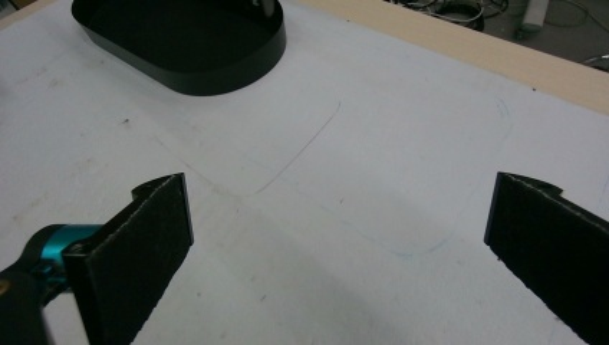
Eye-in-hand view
Query: Which of pixel <144, 141> and pixel <520, 155> is at the greater distance from the camera?
Result: pixel <144, 141>
